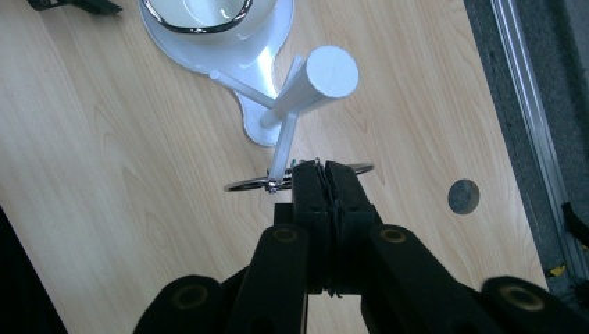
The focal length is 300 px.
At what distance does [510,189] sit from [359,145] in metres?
0.241

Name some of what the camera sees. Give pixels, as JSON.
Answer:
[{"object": "metal key ring", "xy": [250, 184]}]

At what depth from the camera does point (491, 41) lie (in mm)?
1110

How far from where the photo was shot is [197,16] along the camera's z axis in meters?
0.343

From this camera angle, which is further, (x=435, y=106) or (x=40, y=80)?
(x=435, y=106)

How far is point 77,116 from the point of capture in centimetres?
32.9

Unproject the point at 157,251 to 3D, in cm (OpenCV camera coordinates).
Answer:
(-16.0, 9.9, 35.3)

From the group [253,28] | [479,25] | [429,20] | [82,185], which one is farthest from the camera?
[479,25]

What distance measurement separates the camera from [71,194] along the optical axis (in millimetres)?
333

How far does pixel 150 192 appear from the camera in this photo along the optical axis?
348mm

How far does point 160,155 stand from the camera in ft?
1.138

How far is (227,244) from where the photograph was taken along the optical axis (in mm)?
367

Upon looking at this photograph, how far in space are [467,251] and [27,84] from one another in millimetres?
582

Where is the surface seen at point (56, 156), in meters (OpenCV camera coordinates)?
(-0.260, -0.011, 0.328)

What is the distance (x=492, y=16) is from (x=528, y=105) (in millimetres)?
365

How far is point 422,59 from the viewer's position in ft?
1.305

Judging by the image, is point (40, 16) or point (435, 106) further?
point (435, 106)

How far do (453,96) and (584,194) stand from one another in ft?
4.276
